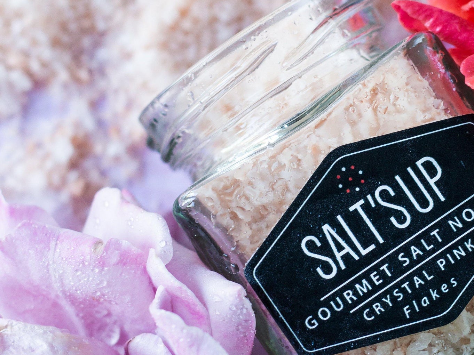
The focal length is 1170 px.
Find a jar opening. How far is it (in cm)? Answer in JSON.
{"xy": [265, 74], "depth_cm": 18.6}
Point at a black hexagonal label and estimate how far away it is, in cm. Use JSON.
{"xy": [390, 236], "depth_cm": 17.6}
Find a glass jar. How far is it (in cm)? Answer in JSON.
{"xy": [358, 205], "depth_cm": 17.6}
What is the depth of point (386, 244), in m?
0.176
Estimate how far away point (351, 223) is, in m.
0.176
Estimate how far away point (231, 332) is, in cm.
17.0
